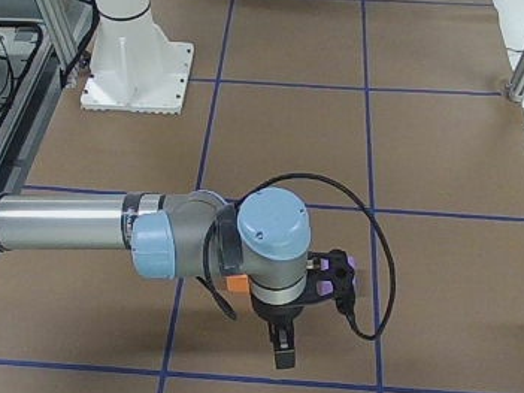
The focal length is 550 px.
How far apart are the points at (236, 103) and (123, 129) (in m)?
0.29
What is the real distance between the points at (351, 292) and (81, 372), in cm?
58.6
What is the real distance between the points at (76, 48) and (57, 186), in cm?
38.5
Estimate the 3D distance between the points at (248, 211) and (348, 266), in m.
0.19
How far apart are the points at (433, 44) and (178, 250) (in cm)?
125.1
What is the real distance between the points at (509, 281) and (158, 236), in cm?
81.9
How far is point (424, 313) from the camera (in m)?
1.09
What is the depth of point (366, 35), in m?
1.59
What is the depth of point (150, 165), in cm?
130.5
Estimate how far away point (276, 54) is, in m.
1.54
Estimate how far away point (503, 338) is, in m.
1.06
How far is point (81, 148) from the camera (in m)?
1.34
